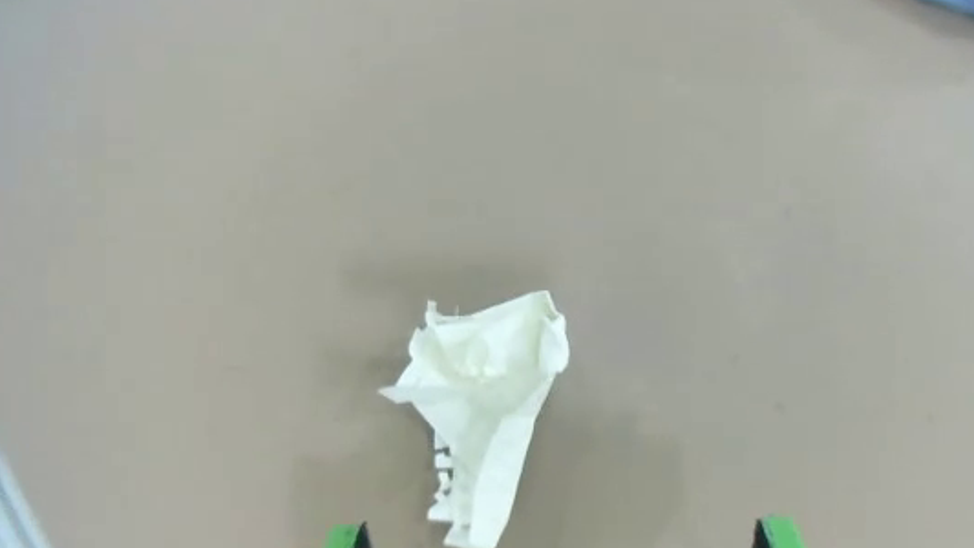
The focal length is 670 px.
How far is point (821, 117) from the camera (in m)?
0.292
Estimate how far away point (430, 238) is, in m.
0.260
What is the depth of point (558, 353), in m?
0.235
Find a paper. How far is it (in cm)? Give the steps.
Pixel: (477, 379)
Edges: (399, 382), (532, 432)
Apparent span = sqrt((532 - 399)^2 + (432 - 382)^2) = 142 px
Physical span: about 5.4 cm
Distance = focal length * physical span / apparent span = 670 * 5.4 / 142 = 25.5 cm
